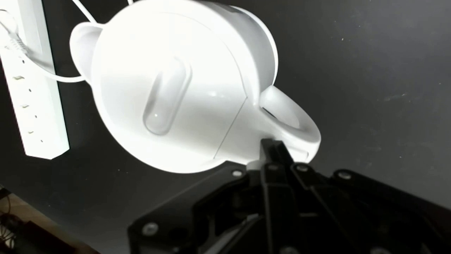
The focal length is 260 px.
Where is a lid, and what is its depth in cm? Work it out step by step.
Position in the image: (170, 95)
Edge pixels: (96, 103), (239, 70)
Apparent span = sqrt((239 - 96)^2 + (103 - 70)^2) = 147 px
Actual span ≈ 10.5 cm
Depth = focal length * actual span / apparent span = 260 * 10.5 / 147 = 18.6 cm
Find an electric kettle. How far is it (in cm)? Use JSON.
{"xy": [177, 62], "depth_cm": 17.0}
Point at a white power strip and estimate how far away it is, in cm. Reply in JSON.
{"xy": [33, 89], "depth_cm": 39.0}
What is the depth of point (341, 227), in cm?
8.1
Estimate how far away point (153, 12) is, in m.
0.161
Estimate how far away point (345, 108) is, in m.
0.327
